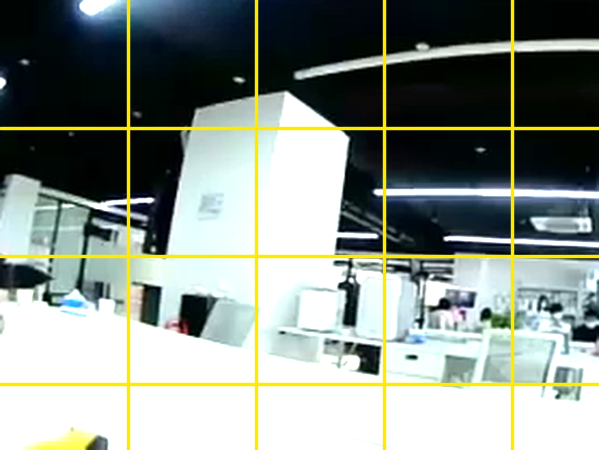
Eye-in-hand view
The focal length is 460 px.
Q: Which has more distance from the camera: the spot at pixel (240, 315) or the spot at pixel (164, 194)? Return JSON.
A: {"answer": "spot at pixel (164, 194)"}
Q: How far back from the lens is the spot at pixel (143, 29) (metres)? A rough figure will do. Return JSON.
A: {"answer_m": 3.2}
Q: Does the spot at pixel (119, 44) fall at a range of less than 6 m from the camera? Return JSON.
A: {"answer": true}
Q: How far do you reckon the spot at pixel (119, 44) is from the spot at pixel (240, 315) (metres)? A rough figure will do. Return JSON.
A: {"answer_m": 2.6}
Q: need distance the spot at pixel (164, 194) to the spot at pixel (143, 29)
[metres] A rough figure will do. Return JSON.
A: {"answer_m": 1.7}
